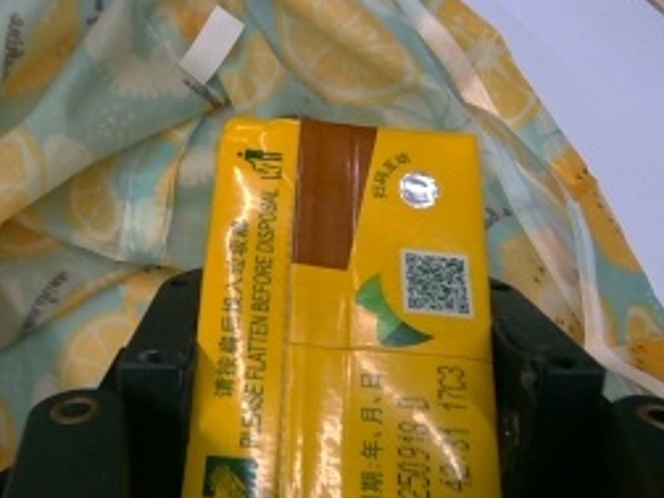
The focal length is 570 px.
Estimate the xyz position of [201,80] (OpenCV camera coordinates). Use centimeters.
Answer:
(-4.1, -5.3, 17.9)

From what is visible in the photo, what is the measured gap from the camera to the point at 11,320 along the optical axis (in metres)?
0.160

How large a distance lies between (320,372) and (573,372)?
0.031 meters

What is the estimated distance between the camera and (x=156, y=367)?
0.069m

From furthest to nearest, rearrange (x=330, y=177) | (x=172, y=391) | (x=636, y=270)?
1. (x=636, y=270)
2. (x=330, y=177)
3. (x=172, y=391)

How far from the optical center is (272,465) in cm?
7.0

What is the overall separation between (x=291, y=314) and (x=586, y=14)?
0.234 metres

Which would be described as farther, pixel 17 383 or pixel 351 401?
pixel 17 383

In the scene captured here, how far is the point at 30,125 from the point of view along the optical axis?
0.140m

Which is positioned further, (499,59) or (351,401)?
(499,59)

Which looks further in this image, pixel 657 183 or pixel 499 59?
pixel 657 183

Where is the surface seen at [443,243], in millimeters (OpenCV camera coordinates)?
(16, -1, 88)

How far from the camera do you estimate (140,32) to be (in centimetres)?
16.6

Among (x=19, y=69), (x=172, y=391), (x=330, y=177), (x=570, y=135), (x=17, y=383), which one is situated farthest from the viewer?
(x=570, y=135)

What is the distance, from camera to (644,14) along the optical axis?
262 mm

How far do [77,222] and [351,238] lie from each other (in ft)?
0.360

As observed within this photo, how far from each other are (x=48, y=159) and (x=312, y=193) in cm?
8.9

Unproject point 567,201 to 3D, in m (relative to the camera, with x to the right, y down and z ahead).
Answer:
(0.068, -0.014, 0.176)

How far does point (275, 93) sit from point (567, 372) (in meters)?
0.124

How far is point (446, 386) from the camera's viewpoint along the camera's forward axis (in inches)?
3.08

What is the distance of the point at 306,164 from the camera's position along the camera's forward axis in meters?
0.090

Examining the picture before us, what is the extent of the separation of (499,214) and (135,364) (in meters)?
0.142

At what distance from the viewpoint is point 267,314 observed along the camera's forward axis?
0.261 ft
